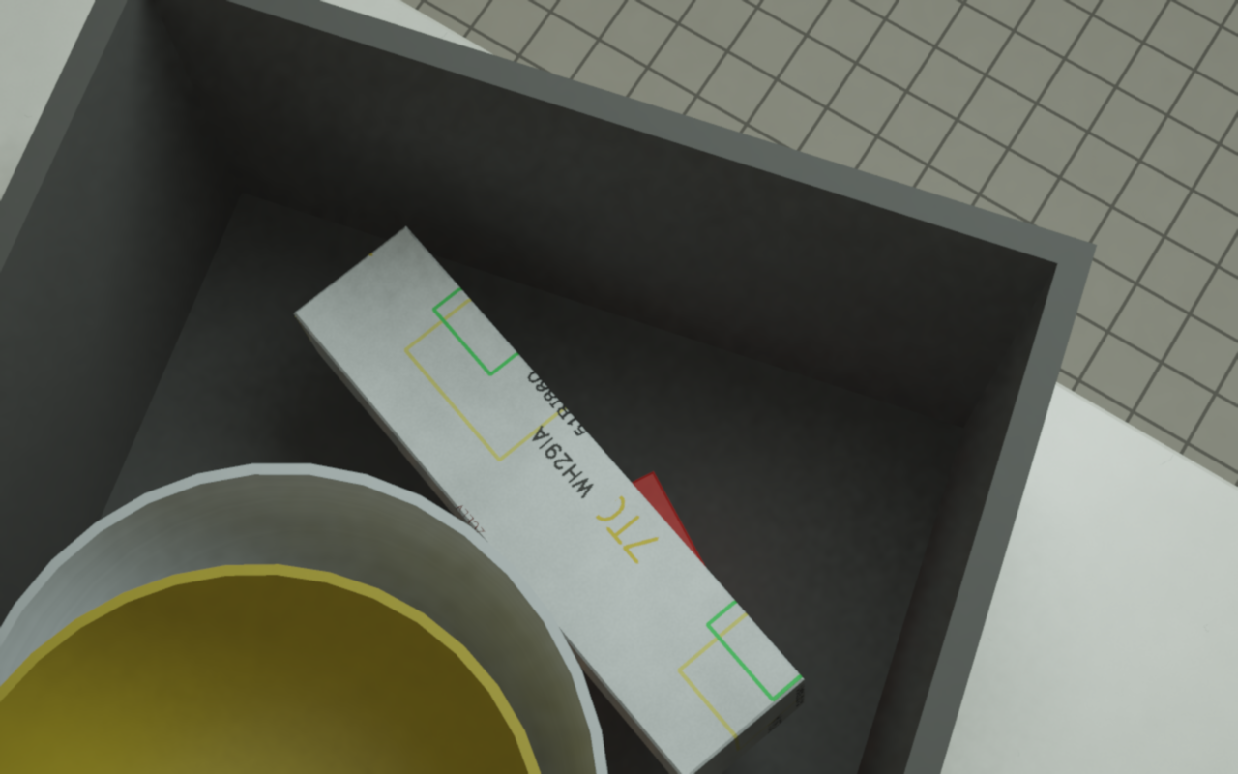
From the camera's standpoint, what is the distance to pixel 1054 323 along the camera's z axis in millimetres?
567

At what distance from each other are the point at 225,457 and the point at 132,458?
3.3cm

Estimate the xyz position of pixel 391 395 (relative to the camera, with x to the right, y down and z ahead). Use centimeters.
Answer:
(-7.4, 0.3, 65.3)

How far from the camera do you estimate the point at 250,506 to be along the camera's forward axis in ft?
1.915

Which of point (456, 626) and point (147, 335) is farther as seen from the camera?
point (147, 335)

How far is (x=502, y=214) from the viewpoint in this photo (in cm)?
68.7

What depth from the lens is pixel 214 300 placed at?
0.747m

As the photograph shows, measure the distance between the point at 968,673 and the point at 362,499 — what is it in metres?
0.175

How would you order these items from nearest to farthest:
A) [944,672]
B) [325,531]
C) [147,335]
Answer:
[944,672]
[325,531]
[147,335]

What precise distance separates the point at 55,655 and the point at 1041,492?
355mm

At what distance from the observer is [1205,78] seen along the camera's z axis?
1.672 metres

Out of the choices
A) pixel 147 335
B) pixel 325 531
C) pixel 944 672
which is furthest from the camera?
pixel 147 335

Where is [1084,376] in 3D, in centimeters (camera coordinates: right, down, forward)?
(36.7, -0.8, 159.5)

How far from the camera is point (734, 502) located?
0.723 meters

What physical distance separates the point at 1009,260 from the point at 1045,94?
1.131 metres

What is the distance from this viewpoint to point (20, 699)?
0.548 metres

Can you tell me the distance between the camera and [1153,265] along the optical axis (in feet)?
5.325

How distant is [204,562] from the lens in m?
0.598

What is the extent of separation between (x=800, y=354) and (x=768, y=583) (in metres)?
0.082

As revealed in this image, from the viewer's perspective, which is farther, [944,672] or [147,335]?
[147,335]

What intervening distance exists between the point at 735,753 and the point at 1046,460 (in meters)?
0.179

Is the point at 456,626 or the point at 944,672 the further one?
the point at 456,626

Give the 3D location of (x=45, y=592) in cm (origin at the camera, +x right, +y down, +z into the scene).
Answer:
(-16.4, 5.9, 57.9)
